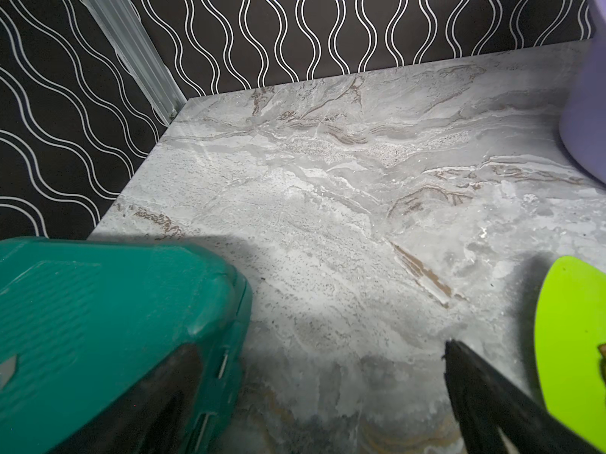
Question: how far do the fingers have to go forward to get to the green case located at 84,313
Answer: 0.027 m

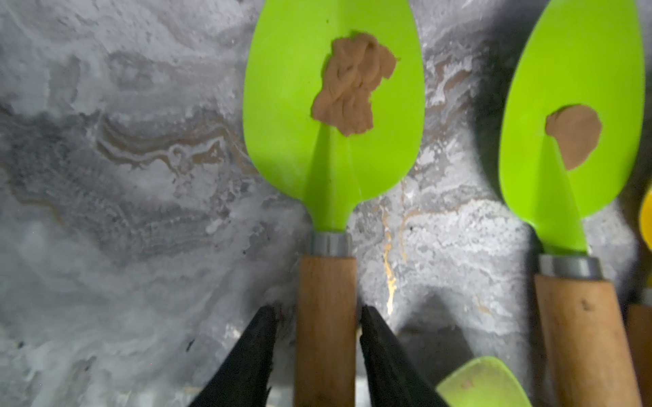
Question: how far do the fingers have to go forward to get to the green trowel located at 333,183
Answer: 0.018 m

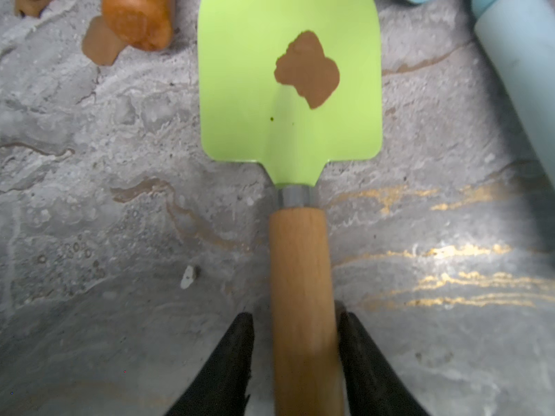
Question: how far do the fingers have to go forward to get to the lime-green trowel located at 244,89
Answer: 0.044 m

